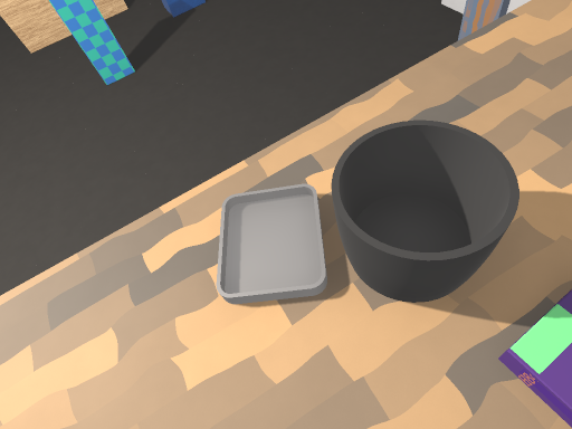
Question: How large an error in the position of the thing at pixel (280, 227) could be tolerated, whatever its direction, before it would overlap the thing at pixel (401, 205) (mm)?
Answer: 16

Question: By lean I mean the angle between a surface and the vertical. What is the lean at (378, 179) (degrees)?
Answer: 5

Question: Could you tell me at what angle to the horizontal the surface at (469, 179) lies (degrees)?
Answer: 87

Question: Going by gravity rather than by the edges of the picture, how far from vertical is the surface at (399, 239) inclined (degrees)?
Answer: 90

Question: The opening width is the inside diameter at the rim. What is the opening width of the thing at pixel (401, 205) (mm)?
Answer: 99

